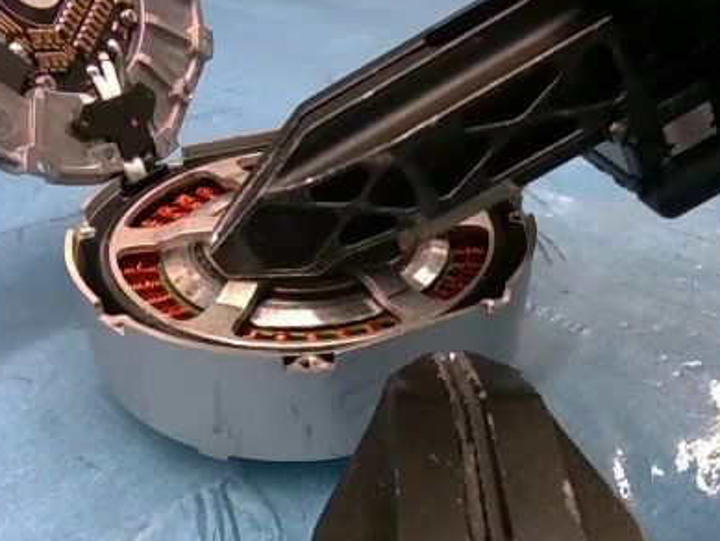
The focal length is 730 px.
estimated depth of the spot at pixel (598, 106): 12 centimeters
the spot at pixel (80, 519)/the spot at pixel (495, 514) closer to camera: the spot at pixel (495, 514)
the spot at pixel (239, 260) range from camera: 14 centimeters
the spot at pixel (311, 284) depth value: 14 centimeters
depth reading for the spot at pixel (406, 254): 15 centimeters
the spot at pixel (693, 417) range from camera: 15 centimeters
spatial distance the spot at pixel (406, 254) to the spot at pixel (598, 106): 5 centimeters
